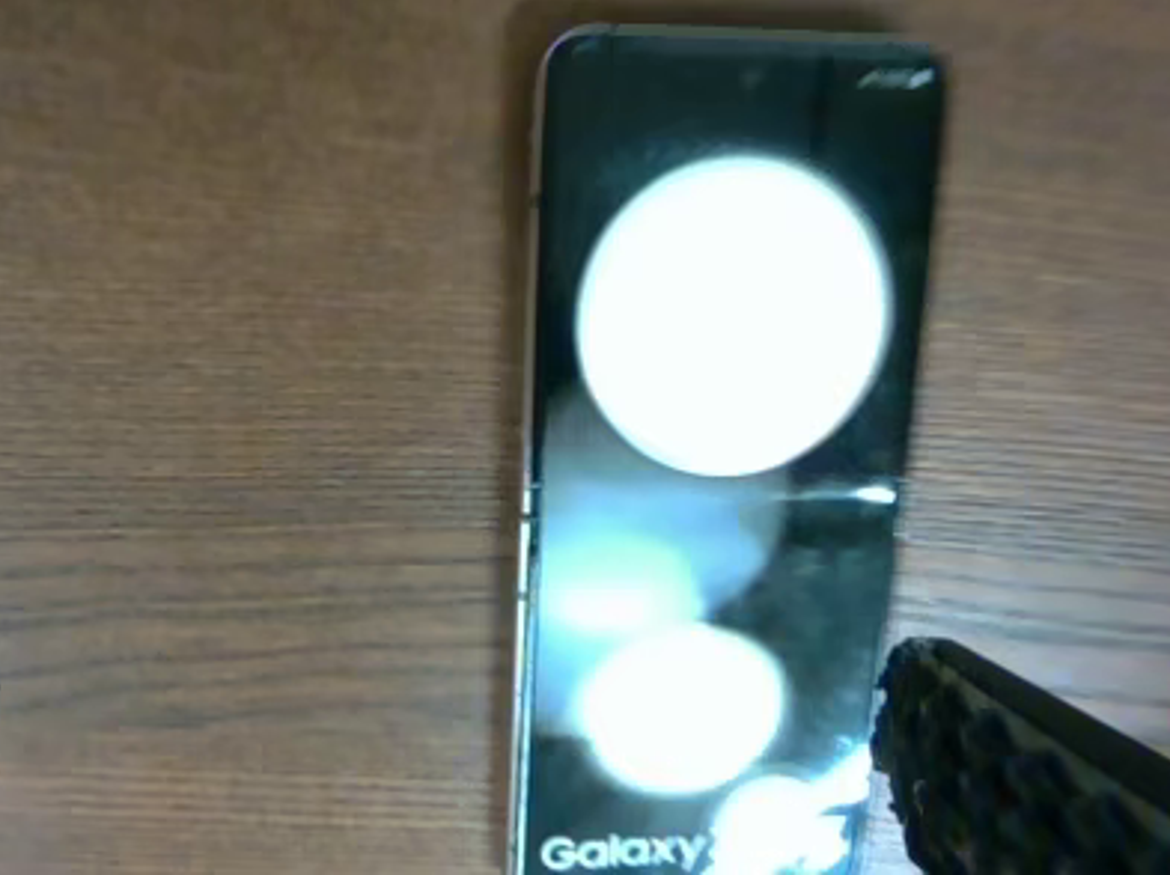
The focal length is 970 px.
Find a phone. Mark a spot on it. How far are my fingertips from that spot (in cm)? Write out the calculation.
Where the fingertips would meet: pixel (445, 684), depth ≈ 9.5 cm
Phone: pixel (733, 144), depth ≈ 16.3 cm
Ahead = object depth − fingertip depth = 16.3 − 9.5 = 6.8 cm
Right of the fingertips ≈ 4.8 cm
Down from the fingertips ≈ -6.7 cm
Straight-line distance = √(ahead² + right² + down²) = √(6.8² + 4.8² + (-6.7)²) = 10.7 cm
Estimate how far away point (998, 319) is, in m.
0.182
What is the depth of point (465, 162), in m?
0.166
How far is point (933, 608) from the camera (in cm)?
19.1
